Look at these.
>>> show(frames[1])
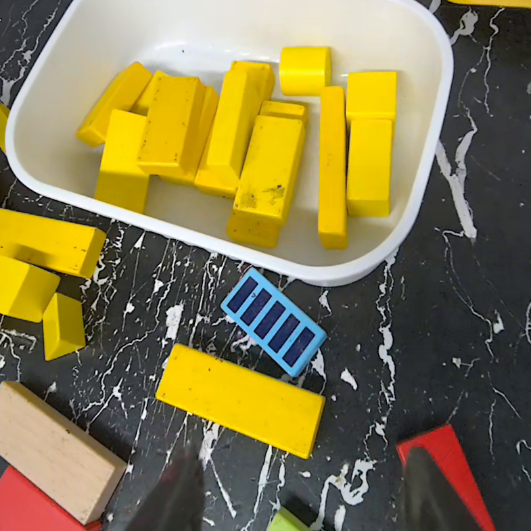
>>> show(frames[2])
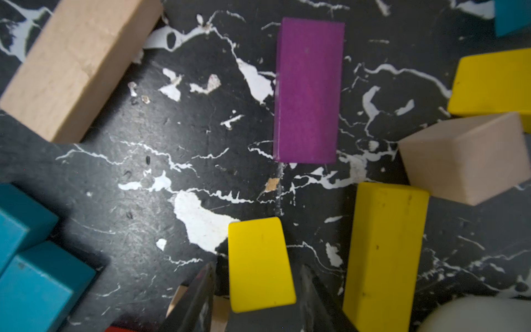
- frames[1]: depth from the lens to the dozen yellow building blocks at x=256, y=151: 277 millimetres
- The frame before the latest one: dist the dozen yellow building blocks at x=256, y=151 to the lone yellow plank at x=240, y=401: 133 millimetres
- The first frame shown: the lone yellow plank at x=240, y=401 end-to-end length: 90 millimetres
